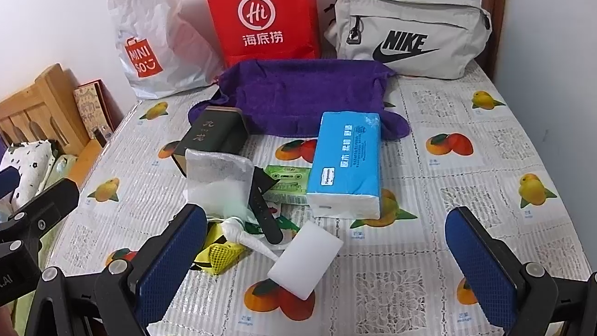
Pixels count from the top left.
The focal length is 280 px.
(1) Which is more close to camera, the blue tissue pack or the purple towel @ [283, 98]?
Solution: Checking the blue tissue pack against the purple towel @ [283, 98], the one with less depth is the blue tissue pack.
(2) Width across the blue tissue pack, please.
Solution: Width-wise, the blue tissue pack comes in at 8.5 centimeters.
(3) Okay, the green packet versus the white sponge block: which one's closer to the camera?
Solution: Checking the green packet against the white sponge block, the one with less depth is the white sponge block.
